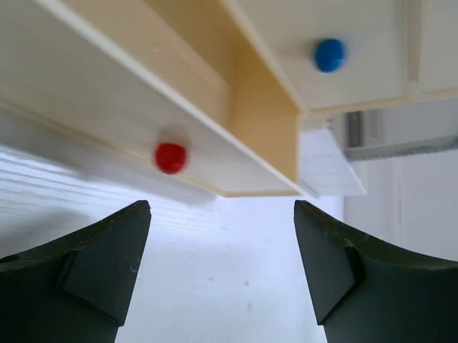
Input: Determine whether the gripper is lined up with the blue knob at (330, 55) to a tolerance of 4 centimeters.
Output: no
Input: Report fingertip-to-small red knob at (170, 156) range. Measure in centimetres. Answer in a sentence.
Output: I estimate 3.8 centimeters.
Input: In gripper-forward terms, how far away is the blue knob at (330, 55) from the tips? Measure in centimetres. Tell me briefly.
Output: 7.3 centimeters.
